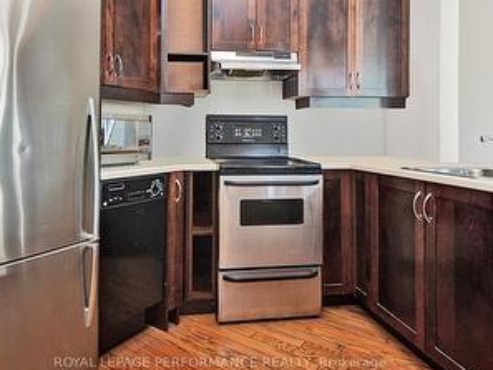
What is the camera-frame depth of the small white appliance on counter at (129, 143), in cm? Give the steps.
Opposite edges: (100, 140), (152, 140)
Actual size across the line of sight ≈ 27.1 cm
Apparent size = 152 - 100 = 52 px
Focal length ≈ 440 px
Distance = focal length × actual size / apparent size = 440 × 27.1 / 52 = 229.3 cm
